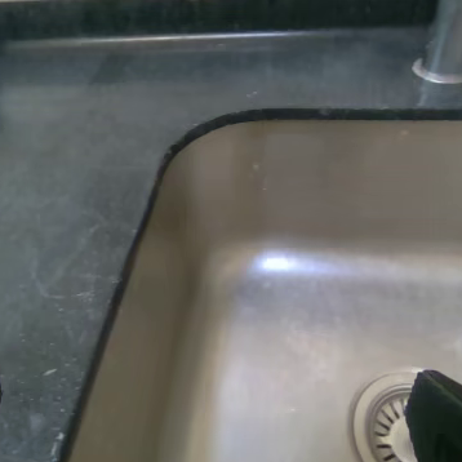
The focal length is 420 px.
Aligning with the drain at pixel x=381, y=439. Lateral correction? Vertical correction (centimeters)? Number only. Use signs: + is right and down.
14.7, 24.3

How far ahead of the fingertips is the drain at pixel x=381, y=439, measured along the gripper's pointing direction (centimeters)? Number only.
16.4

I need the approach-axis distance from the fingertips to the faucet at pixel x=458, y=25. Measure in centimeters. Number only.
29.3

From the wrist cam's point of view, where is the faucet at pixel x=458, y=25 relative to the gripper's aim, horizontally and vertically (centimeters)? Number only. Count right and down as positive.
18.9, -6.7

